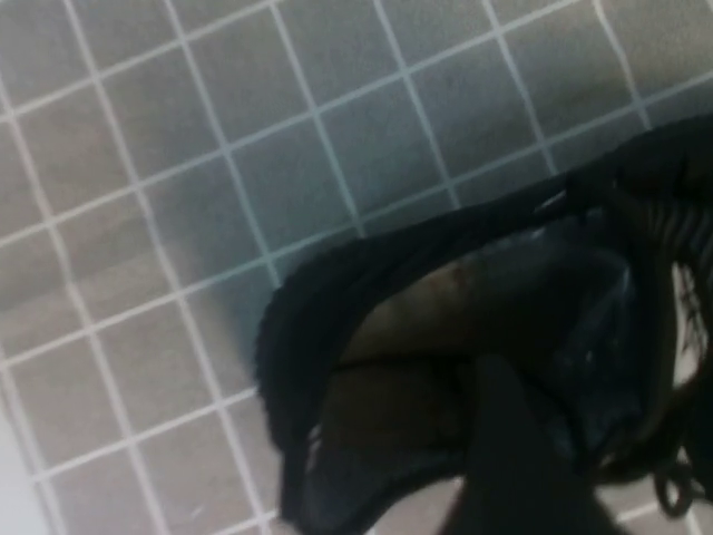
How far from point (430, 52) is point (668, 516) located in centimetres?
20.3

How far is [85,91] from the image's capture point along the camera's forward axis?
0.280 metres

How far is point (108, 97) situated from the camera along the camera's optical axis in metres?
0.280

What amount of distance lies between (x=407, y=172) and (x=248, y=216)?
0.067 m

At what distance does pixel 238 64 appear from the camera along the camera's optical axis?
0.276 metres

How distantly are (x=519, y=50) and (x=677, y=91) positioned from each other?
0.063 meters

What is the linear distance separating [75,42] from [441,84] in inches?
6.02

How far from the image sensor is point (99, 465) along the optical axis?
0.902 ft

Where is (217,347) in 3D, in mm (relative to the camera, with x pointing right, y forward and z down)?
(-53, 272, 29)

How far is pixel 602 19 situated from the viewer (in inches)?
10.48

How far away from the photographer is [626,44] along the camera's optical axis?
265mm

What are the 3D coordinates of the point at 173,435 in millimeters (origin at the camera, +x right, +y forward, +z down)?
(-71, 273, 65)

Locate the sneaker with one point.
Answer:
[468, 334]

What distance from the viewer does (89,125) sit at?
11.01 inches

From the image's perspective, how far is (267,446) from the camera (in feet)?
0.885
